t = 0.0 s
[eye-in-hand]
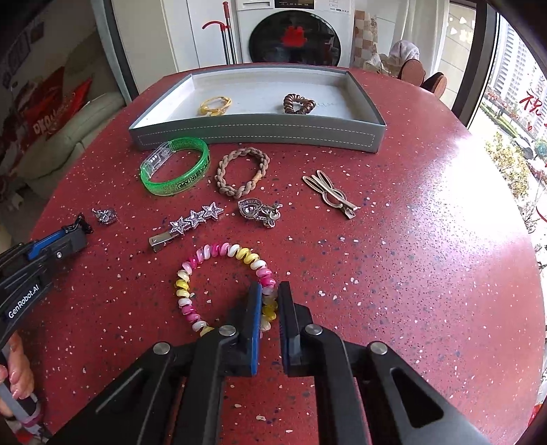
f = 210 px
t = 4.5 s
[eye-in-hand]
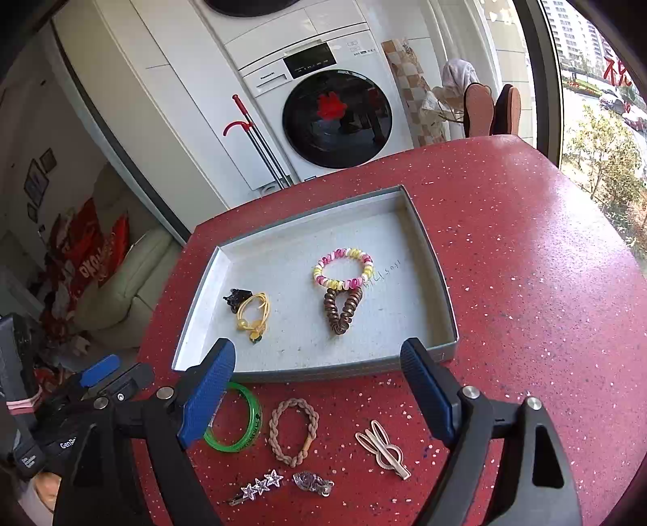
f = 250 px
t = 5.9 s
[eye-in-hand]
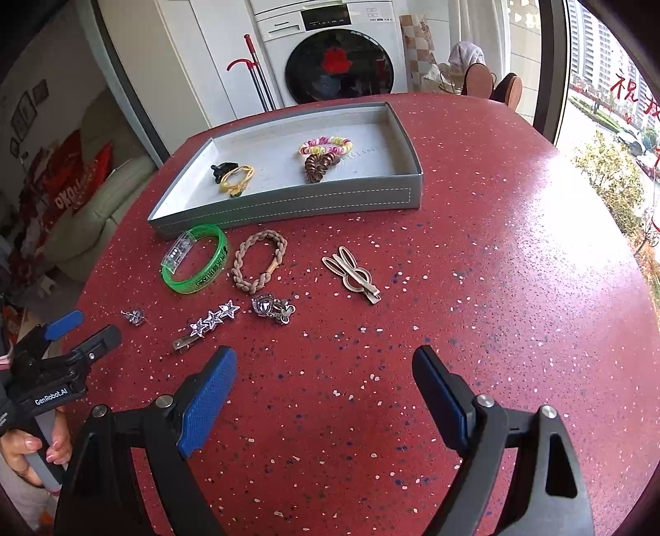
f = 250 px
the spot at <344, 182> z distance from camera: 18.9 cm
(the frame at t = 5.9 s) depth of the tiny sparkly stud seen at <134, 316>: 19.8 cm
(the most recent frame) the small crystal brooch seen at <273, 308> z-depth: 17.5 cm
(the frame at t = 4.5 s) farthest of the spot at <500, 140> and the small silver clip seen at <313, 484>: The spot at <500, 140>
